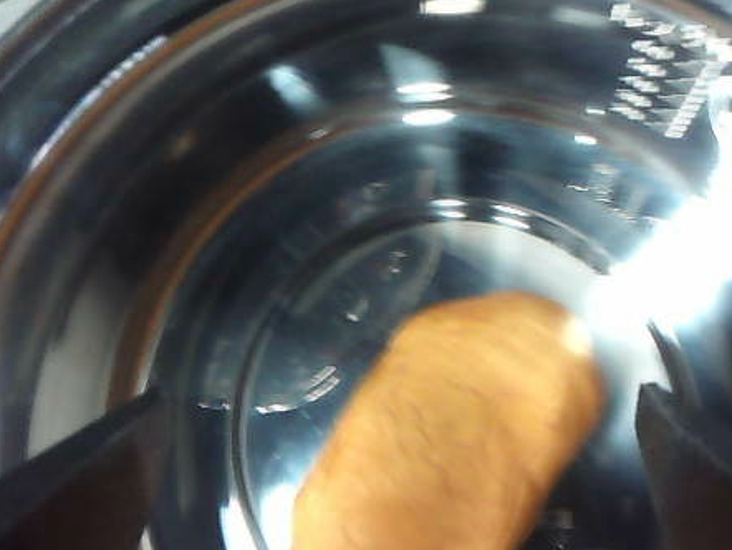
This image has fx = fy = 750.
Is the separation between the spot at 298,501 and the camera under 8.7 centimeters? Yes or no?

no

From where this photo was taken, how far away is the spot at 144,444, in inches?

4.6

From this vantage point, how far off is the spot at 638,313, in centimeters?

21.7

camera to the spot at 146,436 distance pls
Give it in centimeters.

11.7

